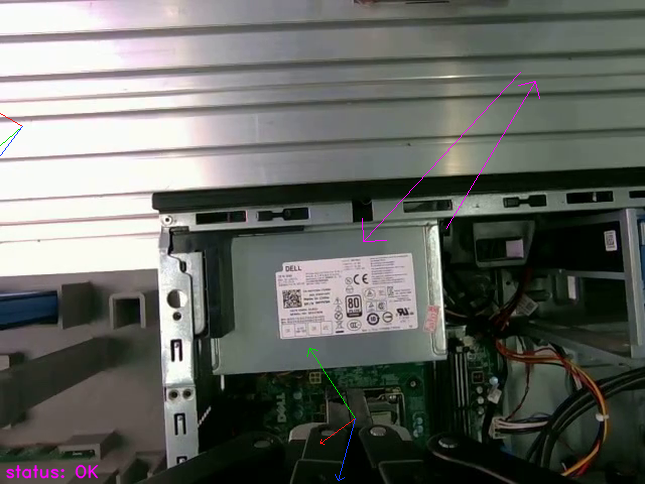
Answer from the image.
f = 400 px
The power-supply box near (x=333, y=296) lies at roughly 22.3 cm from the camera.
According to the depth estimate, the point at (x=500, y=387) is 35.0 cm from the camera.
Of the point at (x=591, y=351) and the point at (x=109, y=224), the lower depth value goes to the point at (x=591, y=351).
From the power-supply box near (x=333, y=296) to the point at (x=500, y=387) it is 22.0 cm.
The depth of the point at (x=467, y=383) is 35.7 cm.
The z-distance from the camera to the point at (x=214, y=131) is 38.4 cm.
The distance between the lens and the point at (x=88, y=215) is 37.9 cm.
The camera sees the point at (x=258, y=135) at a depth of 38.5 cm.
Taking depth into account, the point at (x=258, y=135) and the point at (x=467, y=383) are 30.1 cm apart.
